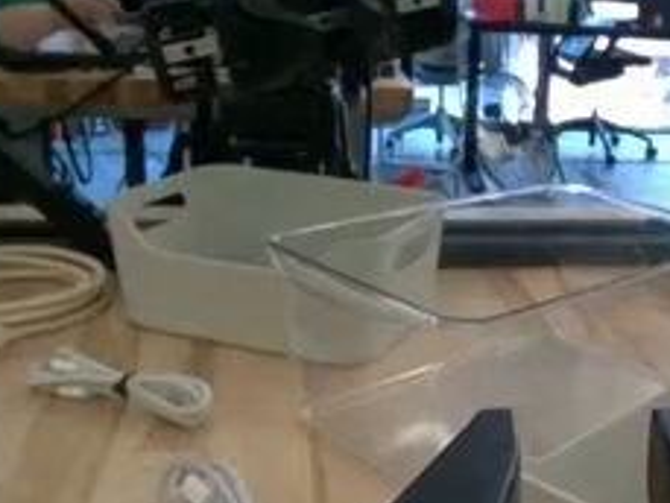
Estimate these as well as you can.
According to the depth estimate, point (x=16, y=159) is 29 inches from the camera.
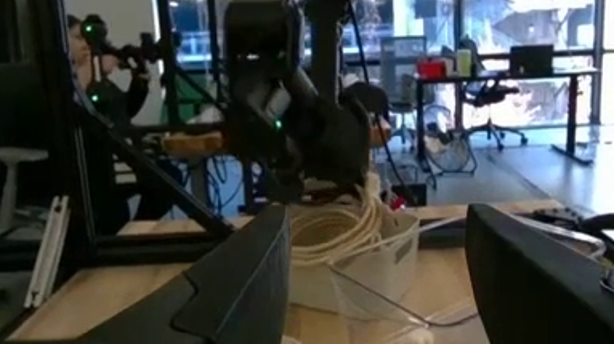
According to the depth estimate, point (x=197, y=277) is 3 inches from the camera.
